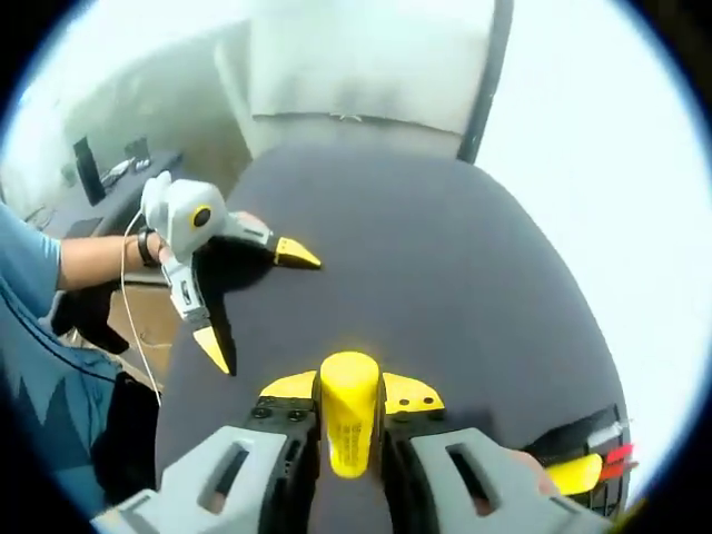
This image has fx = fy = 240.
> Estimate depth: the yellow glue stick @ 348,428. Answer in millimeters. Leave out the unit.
107
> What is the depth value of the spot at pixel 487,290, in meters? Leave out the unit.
0.291
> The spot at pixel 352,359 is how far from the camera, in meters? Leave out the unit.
0.117
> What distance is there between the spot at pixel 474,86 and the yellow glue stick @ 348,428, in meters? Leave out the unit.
0.899
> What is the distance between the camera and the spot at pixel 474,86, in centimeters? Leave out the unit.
52.8
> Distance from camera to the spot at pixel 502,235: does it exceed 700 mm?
No
